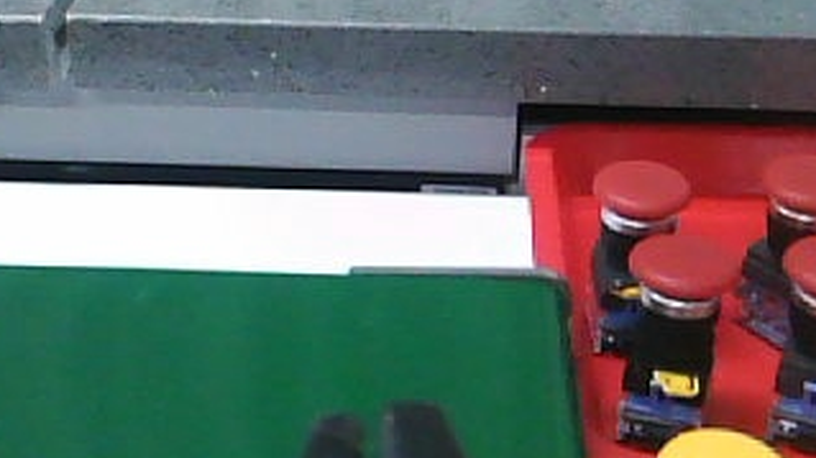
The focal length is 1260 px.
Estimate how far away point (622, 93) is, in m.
0.594
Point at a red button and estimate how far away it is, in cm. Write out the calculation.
Position in the image: (638, 188)
Opposite edges: (594, 190), (689, 190)
Size in pixels = 689 - 594 = 95 px
Real size ~ 3.6 cm
Distance from the camera = focal length * real size / size in pixels = 1260 * 3.6 / 95 = 47.7 cm
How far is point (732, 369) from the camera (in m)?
0.509
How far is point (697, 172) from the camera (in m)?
0.616
